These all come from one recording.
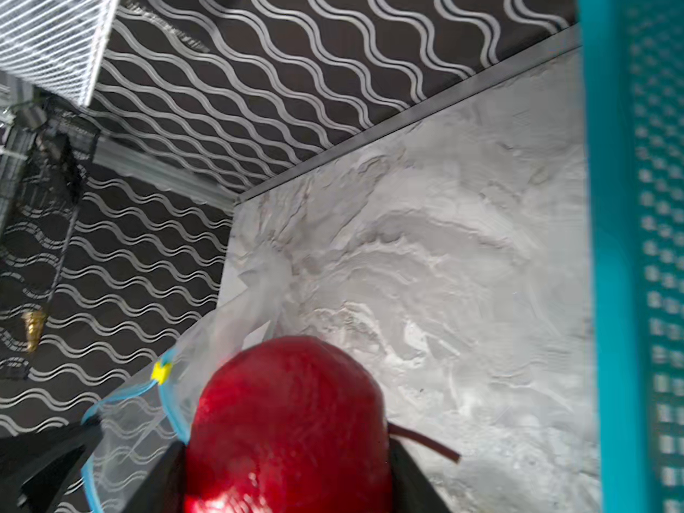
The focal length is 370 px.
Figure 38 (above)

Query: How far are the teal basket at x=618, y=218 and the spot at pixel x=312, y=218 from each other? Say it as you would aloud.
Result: Thirty-nine centimetres.
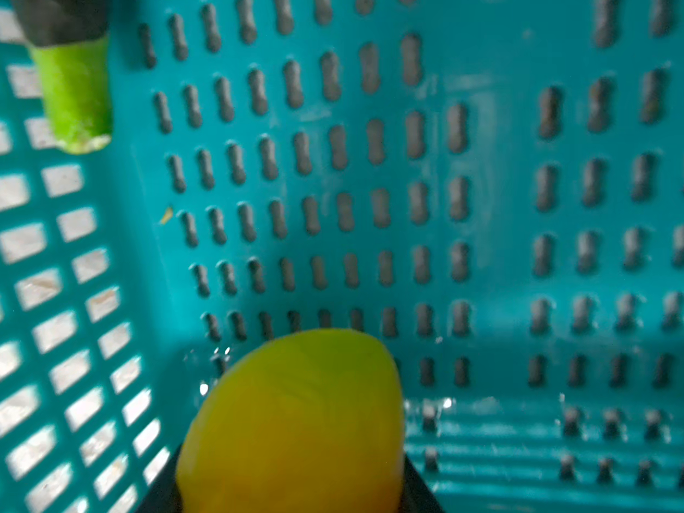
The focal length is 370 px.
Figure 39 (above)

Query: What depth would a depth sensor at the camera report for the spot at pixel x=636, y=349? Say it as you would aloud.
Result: Ten centimetres.
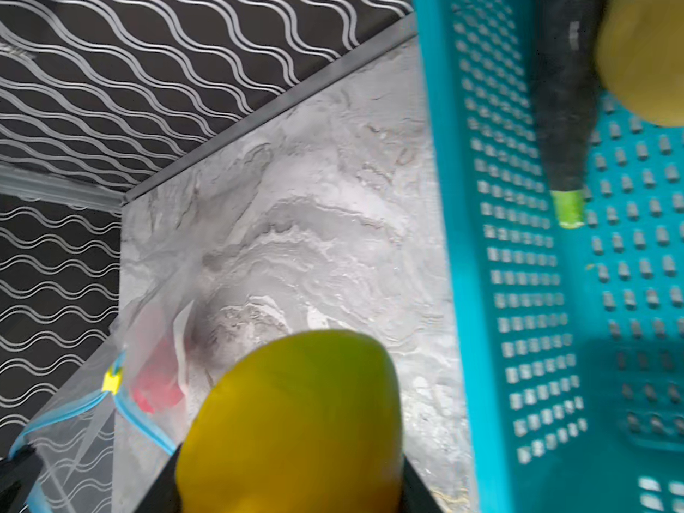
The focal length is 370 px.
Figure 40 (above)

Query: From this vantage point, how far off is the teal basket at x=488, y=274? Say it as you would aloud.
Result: Eighteen centimetres.
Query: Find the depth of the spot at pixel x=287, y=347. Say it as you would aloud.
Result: Eight centimetres.
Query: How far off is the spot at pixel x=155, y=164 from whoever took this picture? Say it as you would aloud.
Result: Fifty-nine centimetres.
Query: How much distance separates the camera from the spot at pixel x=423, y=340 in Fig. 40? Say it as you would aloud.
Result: Thirty centimetres.
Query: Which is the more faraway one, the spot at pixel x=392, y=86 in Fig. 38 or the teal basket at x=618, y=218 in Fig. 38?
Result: The spot at pixel x=392, y=86 in Fig. 38.
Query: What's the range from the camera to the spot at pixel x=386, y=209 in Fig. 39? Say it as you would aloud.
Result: Ten centimetres.
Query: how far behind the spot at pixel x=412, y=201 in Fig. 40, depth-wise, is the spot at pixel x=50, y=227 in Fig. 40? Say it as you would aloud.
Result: Twenty-nine centimetres.
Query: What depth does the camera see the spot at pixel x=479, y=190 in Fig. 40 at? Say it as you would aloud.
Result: Nineteen centimetres.
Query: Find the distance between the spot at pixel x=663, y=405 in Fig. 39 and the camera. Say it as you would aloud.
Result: Eleven centimetres.
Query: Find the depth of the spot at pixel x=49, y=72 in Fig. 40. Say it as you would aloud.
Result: Thirty-seven centimetres.
